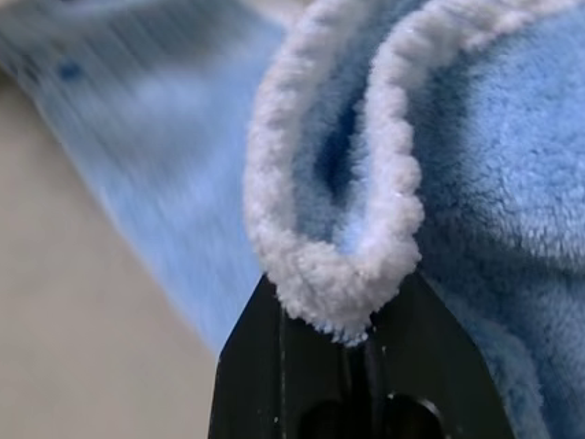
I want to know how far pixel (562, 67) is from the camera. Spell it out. seventy-seven millimetres
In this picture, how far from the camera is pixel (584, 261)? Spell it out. seventy-five millimetres
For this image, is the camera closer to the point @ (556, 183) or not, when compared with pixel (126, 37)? yep
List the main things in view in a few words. Blue cloth with white edging, blurry blue fabric, black gripper, pale surface
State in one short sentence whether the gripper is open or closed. The gripper looks closed, with its black jaws nearly together at the cloth's white edge.
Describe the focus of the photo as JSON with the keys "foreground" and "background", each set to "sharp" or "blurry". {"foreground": "sharp", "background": "blurry"}
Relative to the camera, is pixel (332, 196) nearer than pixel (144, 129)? yep
